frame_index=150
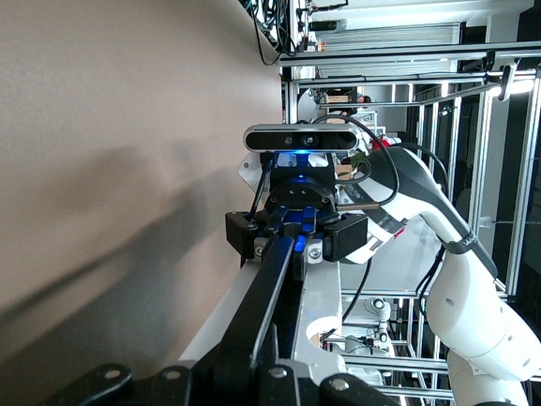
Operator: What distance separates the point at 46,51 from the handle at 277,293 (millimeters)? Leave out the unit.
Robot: 226
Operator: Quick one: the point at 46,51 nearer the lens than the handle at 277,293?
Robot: no
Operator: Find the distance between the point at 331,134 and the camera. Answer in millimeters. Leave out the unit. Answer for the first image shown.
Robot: 312
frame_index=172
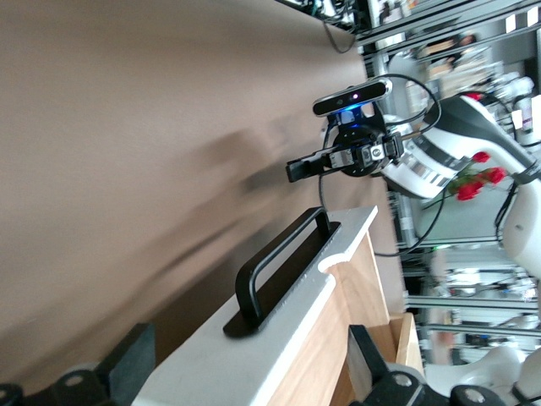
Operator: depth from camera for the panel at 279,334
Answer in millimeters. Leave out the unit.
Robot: 207
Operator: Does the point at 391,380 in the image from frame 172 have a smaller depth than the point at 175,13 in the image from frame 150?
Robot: yes
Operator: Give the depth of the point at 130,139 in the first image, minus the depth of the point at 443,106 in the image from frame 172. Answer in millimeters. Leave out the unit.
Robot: -145
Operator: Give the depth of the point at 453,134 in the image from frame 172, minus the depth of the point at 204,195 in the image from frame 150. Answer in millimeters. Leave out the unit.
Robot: -74
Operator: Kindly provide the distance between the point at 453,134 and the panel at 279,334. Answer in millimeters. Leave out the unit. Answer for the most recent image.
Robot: 421
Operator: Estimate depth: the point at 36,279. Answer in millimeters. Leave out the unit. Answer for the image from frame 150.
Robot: 237
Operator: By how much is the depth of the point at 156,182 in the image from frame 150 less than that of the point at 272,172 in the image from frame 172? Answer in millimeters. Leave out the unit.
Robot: 173
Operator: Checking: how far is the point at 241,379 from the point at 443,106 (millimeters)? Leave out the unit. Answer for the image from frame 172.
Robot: 486
